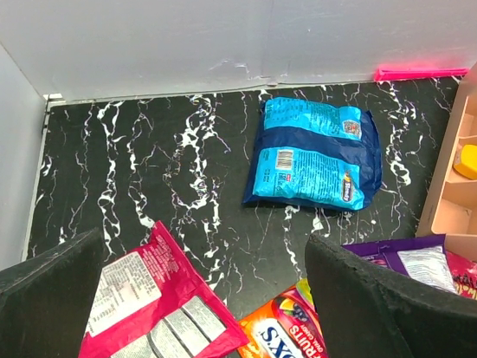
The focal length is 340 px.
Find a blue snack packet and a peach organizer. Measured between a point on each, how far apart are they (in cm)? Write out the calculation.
Blue snack packet: pixel (318, 159), depth ≈ 47.5 cm
Peach organizer: pixel (456, 211), depth ≈ 47.6 cm
Offset in the image plane ≈ 21.1 cm
Depth offset = 47.6 - 47.5 = 0.1 cm
Straight-line distance = √(offset in the image plane² + depth offset²) = √(21.1² + 0.1²) = 21.1 cm
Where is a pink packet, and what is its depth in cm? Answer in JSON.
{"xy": [159, 326], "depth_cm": 40.5}
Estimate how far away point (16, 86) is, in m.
0.542
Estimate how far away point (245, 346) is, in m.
0.418
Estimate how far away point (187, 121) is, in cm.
57.1
